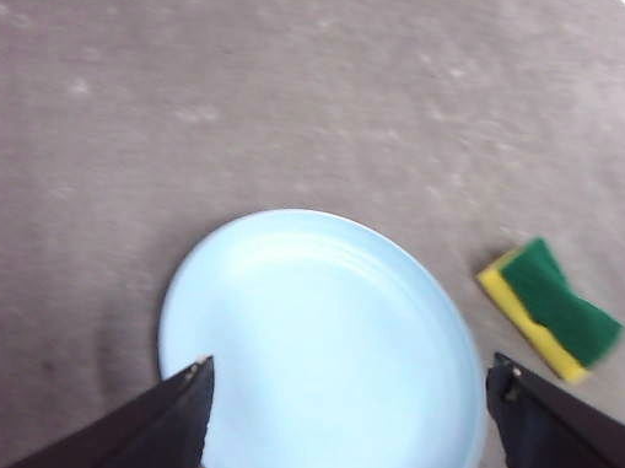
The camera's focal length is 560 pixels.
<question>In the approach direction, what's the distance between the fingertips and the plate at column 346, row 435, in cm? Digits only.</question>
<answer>16.8</answer>
